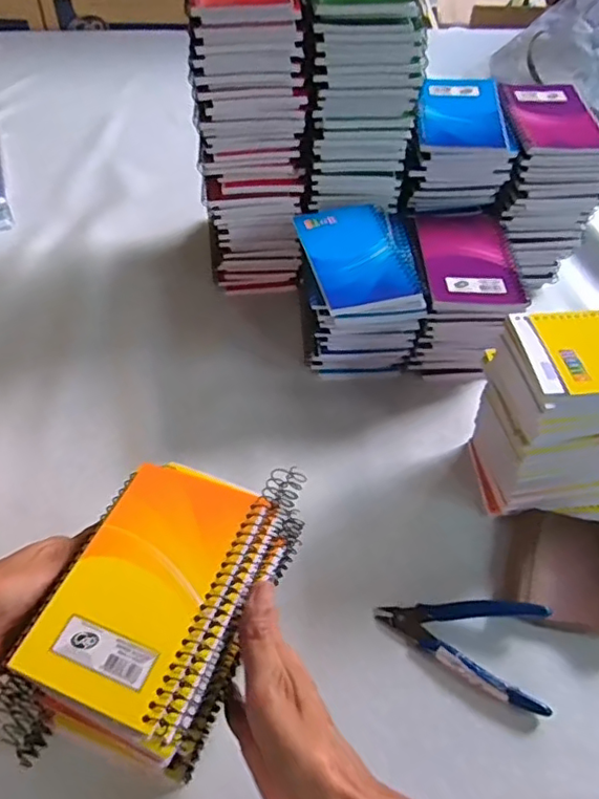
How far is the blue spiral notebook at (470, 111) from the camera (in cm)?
60.3
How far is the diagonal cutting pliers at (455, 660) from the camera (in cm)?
43.4
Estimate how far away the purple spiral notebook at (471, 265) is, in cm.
56.0
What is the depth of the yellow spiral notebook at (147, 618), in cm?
33.0
